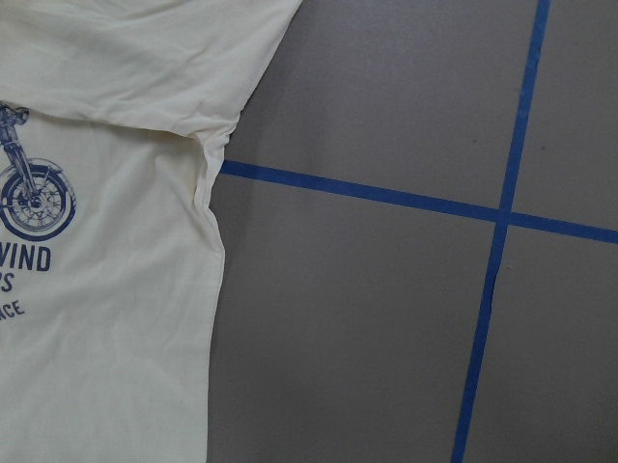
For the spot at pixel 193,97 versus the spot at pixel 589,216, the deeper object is the spot at pixel 589,216.
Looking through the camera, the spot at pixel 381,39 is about thirty-two centimetres away.
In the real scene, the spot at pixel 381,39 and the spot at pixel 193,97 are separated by fourteen centimetres, point to point.
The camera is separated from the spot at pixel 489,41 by thirty-three centimetres.
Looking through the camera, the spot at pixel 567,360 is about thirty-five centimetres away.
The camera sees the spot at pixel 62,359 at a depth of thirty-one centimetres.
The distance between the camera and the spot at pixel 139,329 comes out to thirty-one centimetres.
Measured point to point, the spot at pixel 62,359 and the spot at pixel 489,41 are thirty-eight centimetres apart.
